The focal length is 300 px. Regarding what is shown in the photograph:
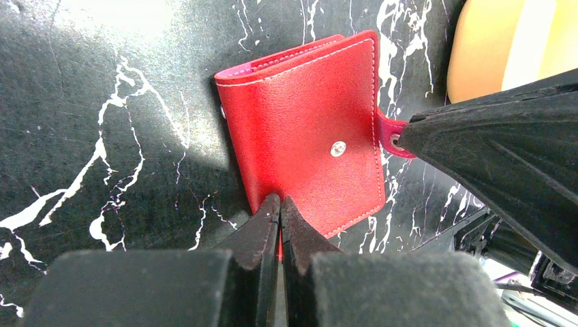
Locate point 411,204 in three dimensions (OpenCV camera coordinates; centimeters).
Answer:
(11.5, 3.4, 26.3)

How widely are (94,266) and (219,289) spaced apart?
14 millimetres

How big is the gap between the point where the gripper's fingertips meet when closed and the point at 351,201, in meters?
0.05

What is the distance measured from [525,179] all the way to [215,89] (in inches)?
4.93

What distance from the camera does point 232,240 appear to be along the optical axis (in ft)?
0.29

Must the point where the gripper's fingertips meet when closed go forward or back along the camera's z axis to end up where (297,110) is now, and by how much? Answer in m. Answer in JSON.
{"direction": "back", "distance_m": 0.020}

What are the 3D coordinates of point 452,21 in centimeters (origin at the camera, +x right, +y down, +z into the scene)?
(12.5, -10.8, 21.6)

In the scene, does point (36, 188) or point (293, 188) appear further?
point (293, 188)

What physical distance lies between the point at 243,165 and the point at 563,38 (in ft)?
1.19

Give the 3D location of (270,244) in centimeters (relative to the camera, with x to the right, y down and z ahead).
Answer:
(-0.4, 2.4, 9.1)

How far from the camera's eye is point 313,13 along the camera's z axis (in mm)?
144

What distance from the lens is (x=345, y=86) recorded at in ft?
0.44

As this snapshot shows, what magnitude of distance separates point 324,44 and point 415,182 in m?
0.17

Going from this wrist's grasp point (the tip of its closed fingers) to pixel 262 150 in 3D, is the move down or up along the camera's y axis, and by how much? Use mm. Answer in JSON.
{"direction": "up", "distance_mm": 25}

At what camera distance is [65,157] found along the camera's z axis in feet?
0.34

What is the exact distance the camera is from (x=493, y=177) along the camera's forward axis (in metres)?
0.11

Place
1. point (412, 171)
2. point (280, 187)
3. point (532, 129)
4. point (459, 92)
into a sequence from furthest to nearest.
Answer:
point (412, 171)
point (459, 92)
point (280, 187)
point (532, 129)

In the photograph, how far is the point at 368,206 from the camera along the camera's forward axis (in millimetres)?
183

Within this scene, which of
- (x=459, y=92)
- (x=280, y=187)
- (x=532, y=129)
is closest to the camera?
(x=532, y=129)

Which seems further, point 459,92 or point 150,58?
point 459,92

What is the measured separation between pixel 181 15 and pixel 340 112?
79 mm

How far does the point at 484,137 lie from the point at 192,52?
0.12 meters

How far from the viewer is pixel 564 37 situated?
292mm

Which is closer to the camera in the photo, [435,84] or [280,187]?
[280,187]

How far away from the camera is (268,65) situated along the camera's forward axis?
12.7 cm

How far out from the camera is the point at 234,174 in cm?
14.6

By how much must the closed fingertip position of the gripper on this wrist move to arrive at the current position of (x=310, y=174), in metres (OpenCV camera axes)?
(0.016, -0.014, 0.000)
